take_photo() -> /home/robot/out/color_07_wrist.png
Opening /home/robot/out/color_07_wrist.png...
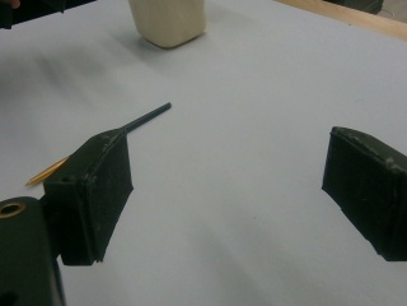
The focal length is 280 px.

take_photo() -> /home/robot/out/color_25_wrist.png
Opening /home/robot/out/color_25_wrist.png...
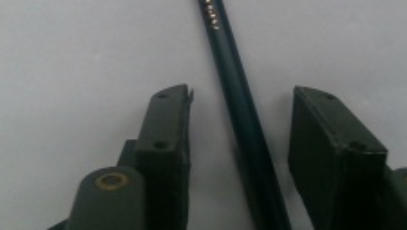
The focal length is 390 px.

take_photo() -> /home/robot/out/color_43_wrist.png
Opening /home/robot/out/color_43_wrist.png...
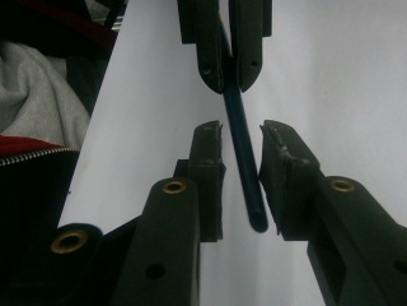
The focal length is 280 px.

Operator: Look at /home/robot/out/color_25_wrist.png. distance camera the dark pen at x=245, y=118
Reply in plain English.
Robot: The image puts the dark pen at x=245, y=118 at a depth of 10.5 cm.
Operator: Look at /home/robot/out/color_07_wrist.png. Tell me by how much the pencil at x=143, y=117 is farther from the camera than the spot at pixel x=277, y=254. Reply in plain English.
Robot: The depth offset of the pencil at x=143, y=117 relative to the spot at pixel x=277, y=254 is 10.1 cm.
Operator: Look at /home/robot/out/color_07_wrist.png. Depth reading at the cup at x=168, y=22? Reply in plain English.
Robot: Seen from the camera, the cup at x=168, y=22 lies at a depth of 34.3 cm.
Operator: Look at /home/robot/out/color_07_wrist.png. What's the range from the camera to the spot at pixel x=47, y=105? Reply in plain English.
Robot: The estimated depth of the spot at pixel x=47, y=105 from the camera is 31.3 cm.
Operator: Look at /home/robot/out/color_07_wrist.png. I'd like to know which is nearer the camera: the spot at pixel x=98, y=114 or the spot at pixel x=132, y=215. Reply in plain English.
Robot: The spot at pixel x=98, y=114 and the spot at pixel x=132, y=215 differ in depth, and the closer of them is the spot at pixel x=132, y=215.
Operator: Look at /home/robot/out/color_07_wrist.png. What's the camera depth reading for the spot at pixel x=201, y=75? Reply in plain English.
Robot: From where the picture was taken, the spot at pixel x=201, y=75 is about 32.2 cm away.
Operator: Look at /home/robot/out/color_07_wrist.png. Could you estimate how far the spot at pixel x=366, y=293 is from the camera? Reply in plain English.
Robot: The distance from the camera to the spot at pixel x=366, y=293 comes out to 15.0 cm.
